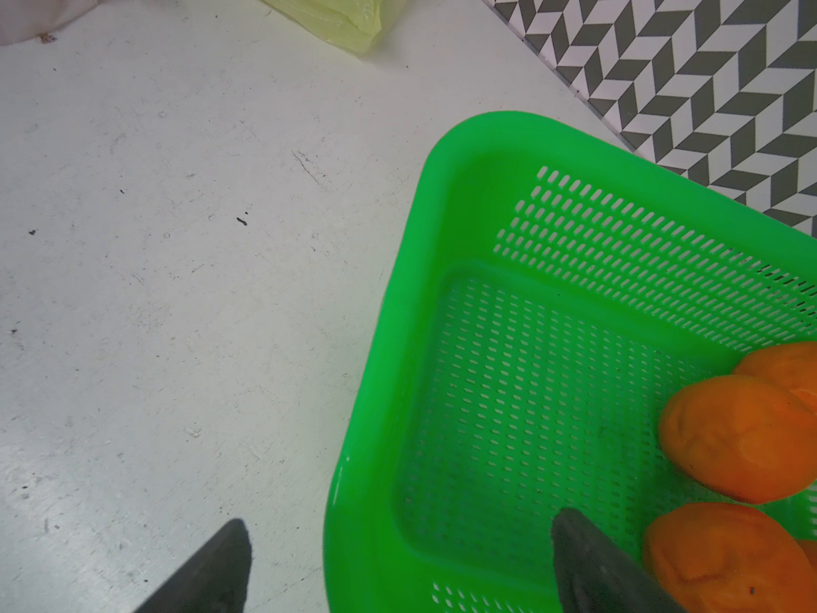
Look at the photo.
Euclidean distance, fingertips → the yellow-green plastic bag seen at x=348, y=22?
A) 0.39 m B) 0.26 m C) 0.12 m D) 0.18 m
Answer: A
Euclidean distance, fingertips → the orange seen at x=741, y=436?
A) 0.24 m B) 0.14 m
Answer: A
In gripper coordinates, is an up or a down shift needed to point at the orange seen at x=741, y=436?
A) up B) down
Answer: B
